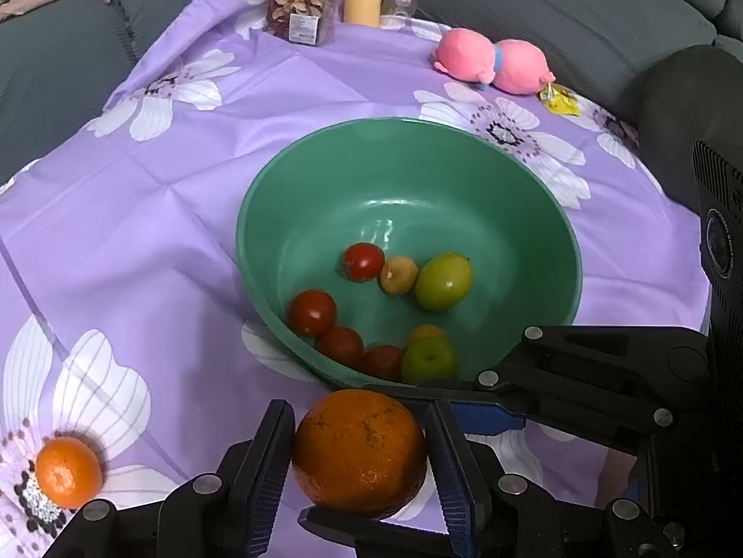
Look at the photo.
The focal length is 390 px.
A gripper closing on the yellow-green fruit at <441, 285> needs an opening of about 4.5 centimeters.
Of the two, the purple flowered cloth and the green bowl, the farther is the green bowl.
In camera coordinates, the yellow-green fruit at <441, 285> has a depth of 24.8 centimeters.
